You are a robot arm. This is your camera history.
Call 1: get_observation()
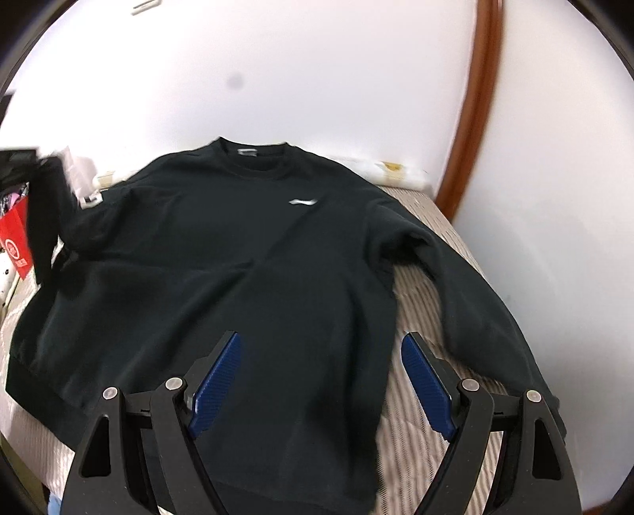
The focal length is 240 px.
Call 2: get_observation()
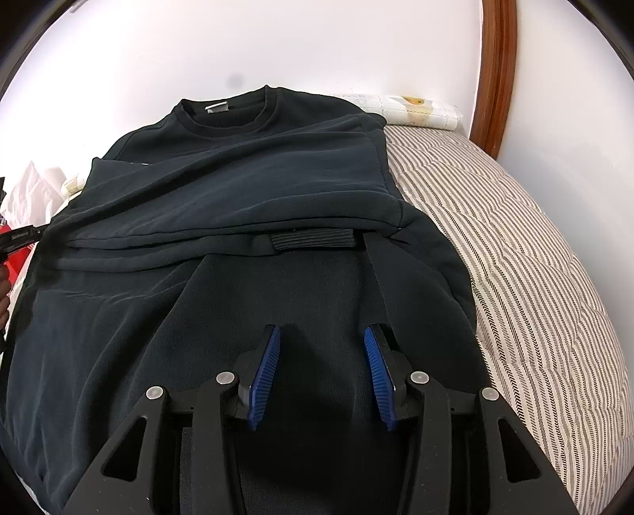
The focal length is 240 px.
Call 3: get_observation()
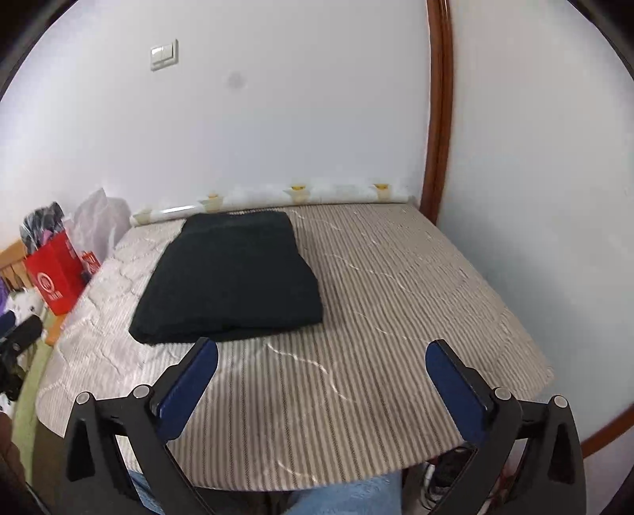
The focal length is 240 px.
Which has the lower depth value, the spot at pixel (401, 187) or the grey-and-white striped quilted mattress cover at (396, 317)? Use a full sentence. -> Of the spot at pixel (401, 187) and the grey-and-white striped quilted mattress cover at (396, 317), the one in front from the camera's view is the grey-and-white striped quilted mattress cover at (396, 317).
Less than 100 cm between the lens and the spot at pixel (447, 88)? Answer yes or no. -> yes
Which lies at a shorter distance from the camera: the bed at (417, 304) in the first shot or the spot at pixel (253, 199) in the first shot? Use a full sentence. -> Between the spot at pixel (253, 199) in the first shot and the bed at (417, 304) in the first shot, the nearer to the camera turns out to be the bed at (417, 304) in the first shot.
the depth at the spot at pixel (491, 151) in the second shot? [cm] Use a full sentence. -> The depth at the spot at pixel (491, 151) in the second shot is 39 cm.
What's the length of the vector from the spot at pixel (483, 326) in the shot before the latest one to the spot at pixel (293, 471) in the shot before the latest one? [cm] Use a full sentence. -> Taking depth into account, the spot at pixel (483, 326) in the shot before the latest one and the spot at pixel (293, 471) in the shot before the latest one are 13 cm apart.
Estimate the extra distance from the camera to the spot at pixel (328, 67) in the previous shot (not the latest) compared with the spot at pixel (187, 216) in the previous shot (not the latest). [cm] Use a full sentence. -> From the camera, the spot at pixel (328, 67) in the previous shot (not the latest) is more distant than the spot at pixel (187, 216) in the previous shot (not the latest) by 16 cm.
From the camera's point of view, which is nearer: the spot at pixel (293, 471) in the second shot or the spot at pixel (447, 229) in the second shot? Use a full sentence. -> In the depth comparison of the spot at pixel (293, 471) in the second shot and the spot at pixel (447, 229) in the second shot, the closer one is the spot at pixel (293, 471) in the second shot.
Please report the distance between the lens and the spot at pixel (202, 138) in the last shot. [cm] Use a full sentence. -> The z-distance from the camera to the spot at pixel (202, 138) in the last shot is 58 cm.
